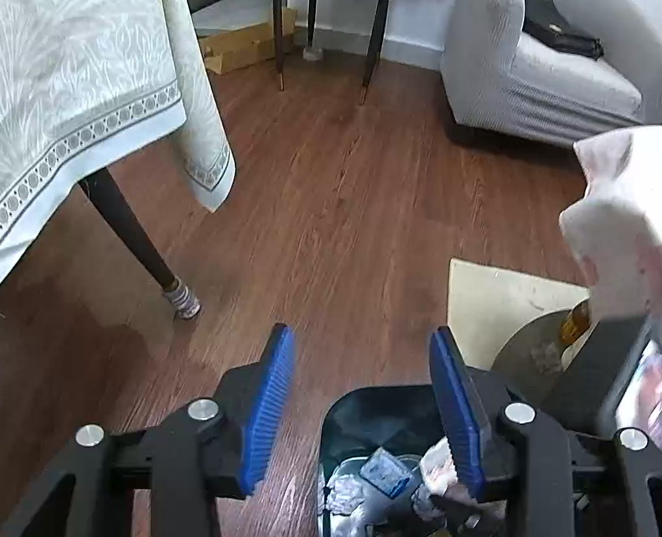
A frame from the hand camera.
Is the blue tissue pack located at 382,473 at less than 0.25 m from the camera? no
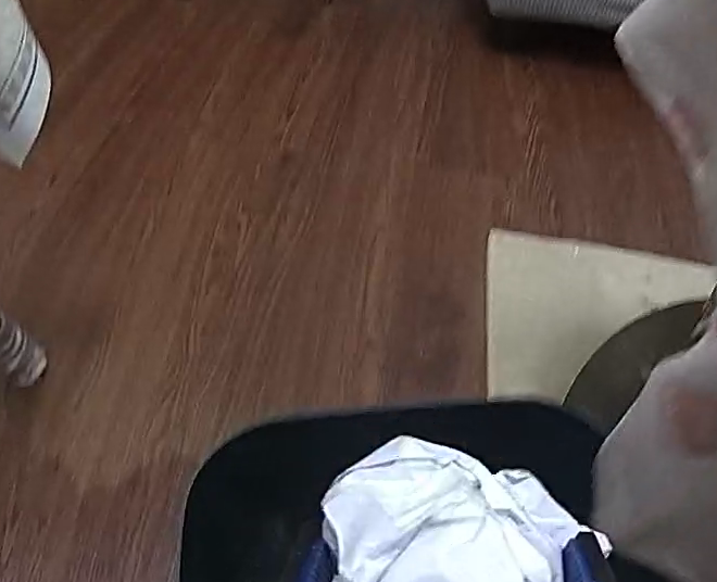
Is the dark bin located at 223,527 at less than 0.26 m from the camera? no
